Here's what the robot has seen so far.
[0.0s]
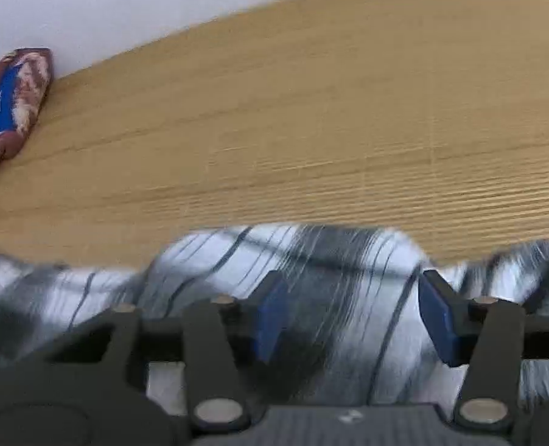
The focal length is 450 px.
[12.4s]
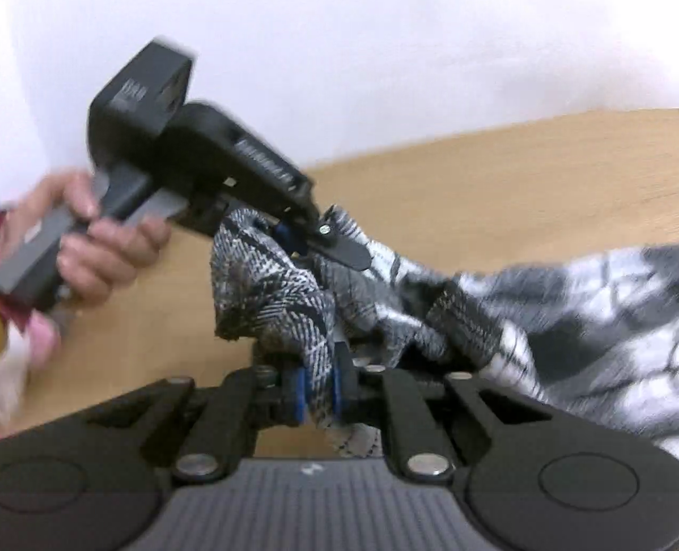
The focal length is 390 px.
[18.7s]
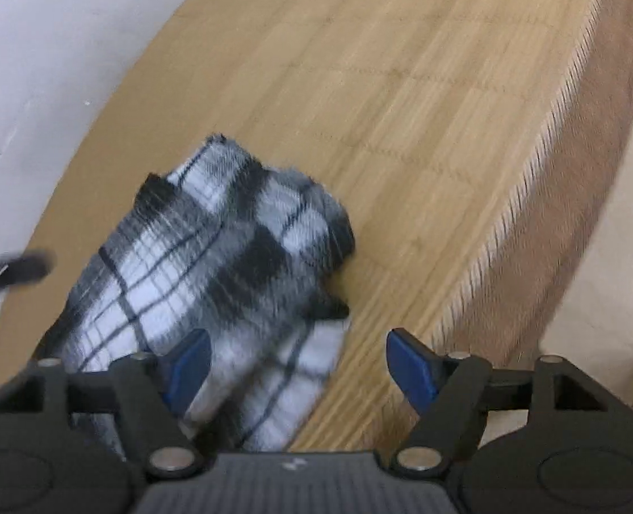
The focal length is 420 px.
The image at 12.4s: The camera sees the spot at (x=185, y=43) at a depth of 630 millimetres.
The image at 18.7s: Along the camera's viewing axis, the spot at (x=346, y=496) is 52 millimetres out.
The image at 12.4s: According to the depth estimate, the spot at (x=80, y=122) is 693 millimetres from the camera.
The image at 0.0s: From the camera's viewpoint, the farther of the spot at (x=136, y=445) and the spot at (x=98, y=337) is the spot at (x=98, y=337).
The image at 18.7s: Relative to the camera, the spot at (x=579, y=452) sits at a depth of 55 millimetres.
